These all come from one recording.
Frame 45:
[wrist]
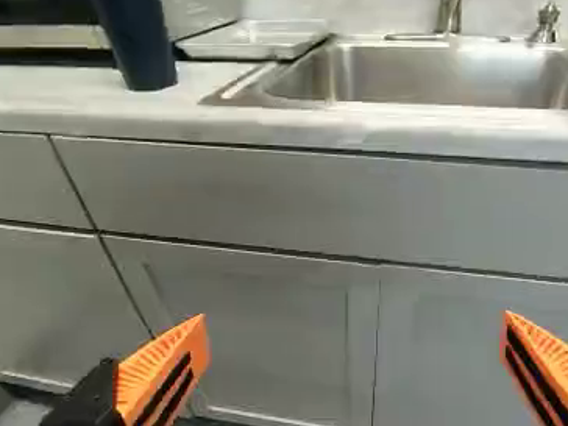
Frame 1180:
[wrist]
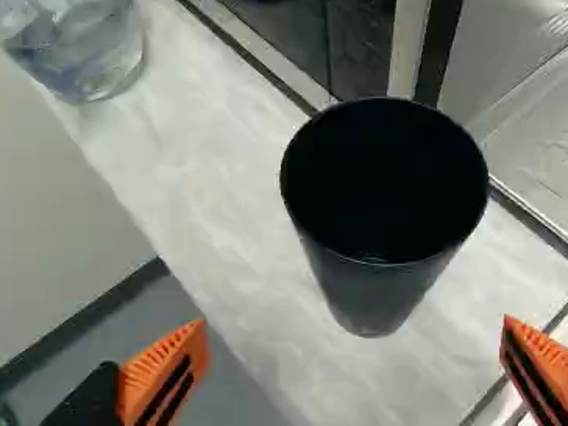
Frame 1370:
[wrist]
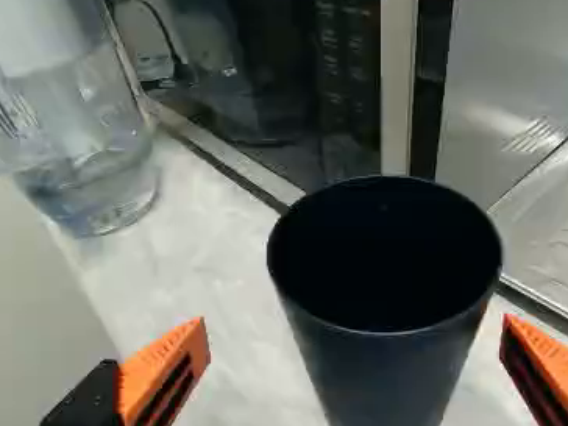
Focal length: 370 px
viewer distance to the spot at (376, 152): 23.7 cm
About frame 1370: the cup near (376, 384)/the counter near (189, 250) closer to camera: the cup
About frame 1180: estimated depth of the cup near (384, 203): 23.3 cm
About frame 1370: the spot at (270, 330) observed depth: 31.3 cm
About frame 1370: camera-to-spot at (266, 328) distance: 31.5 cm
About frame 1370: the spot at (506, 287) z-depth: 29.3 cm
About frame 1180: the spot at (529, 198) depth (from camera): 30.8 cm
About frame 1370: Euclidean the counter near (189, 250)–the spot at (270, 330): 14.5 cm
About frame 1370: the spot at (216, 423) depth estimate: 26.2 cm
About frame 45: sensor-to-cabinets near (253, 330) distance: 68.0 cm
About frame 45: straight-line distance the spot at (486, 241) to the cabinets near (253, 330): 43.3 cm
